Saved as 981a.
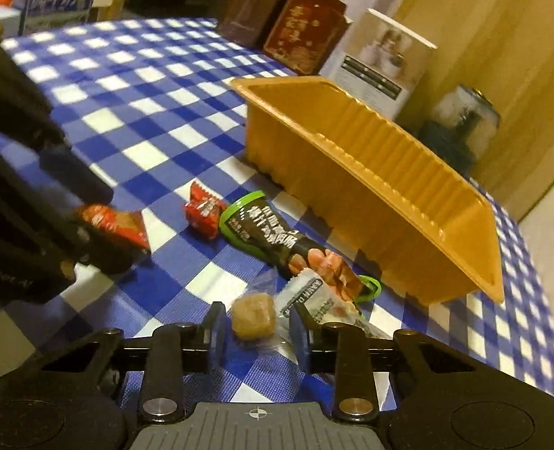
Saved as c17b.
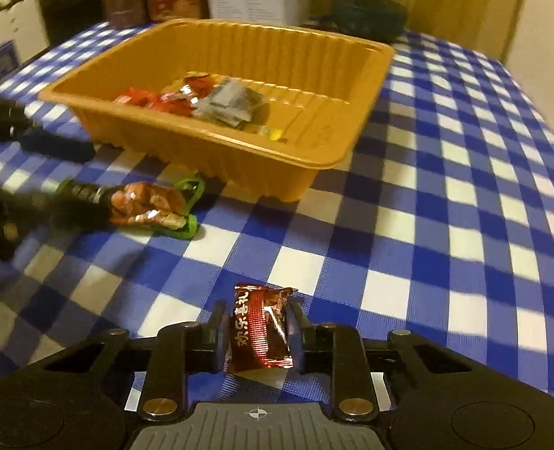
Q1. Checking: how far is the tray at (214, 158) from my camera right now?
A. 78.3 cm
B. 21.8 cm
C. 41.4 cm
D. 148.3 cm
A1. B.

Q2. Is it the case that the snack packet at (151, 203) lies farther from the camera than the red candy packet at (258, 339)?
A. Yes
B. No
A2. A.

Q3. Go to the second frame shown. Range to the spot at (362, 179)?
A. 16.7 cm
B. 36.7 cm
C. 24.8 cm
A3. C.

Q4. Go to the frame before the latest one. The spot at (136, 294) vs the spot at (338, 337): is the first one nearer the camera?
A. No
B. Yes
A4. A.

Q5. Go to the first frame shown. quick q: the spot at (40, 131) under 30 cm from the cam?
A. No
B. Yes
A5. B.

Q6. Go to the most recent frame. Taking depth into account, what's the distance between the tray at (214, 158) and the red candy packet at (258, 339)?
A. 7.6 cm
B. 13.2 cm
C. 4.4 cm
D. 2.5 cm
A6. B.

